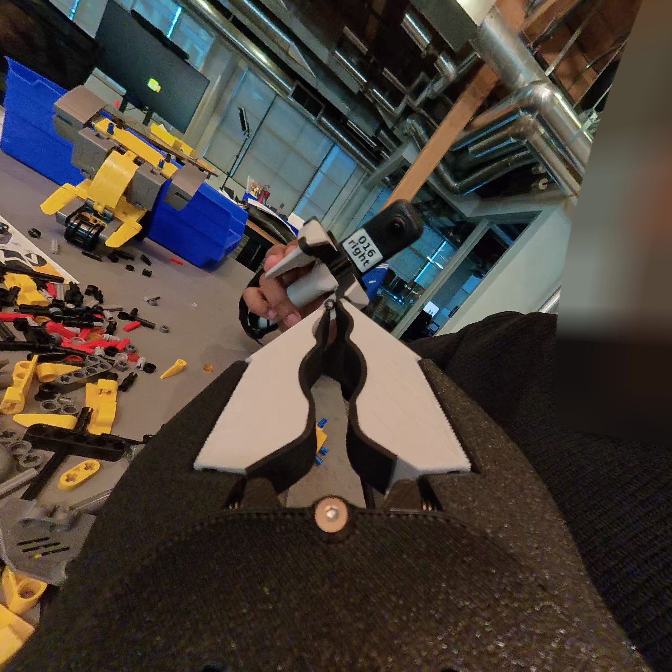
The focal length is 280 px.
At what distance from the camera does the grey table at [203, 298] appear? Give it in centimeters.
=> Close to 37.1 centimeters.
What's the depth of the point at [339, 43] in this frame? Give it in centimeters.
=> Looks like 357.6 centimeters.
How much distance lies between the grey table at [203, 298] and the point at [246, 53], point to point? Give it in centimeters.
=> That's roughly 638.2 centimeters.
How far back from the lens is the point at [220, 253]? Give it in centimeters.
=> I'd say 44.4 centimeters.
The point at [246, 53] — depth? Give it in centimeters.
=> Roughly 461.7 centimeters from the viewpoint.
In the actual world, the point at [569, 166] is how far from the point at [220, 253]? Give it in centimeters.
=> Just about 305.1 centimeters.
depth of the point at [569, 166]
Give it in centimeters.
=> Approximately 229.0 centimeters.
